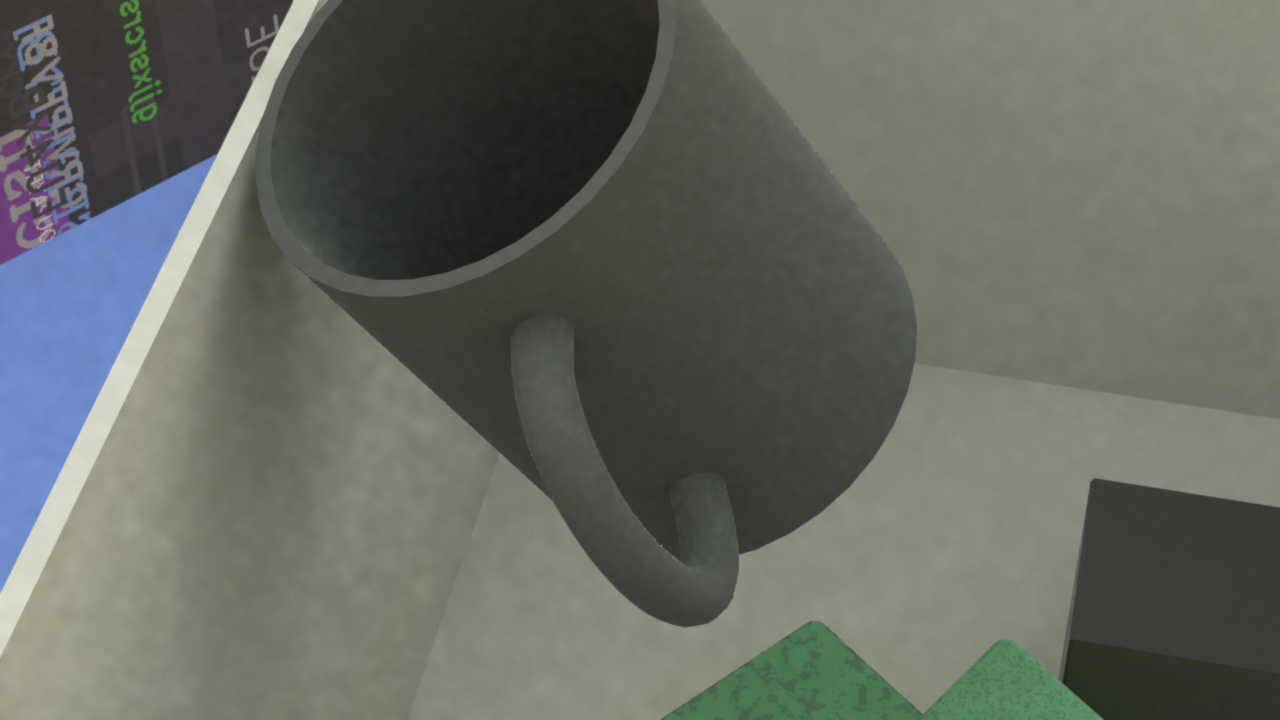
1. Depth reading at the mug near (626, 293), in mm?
432 mm
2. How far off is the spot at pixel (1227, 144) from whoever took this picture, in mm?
647 mm
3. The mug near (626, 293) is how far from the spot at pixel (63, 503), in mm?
94 mm
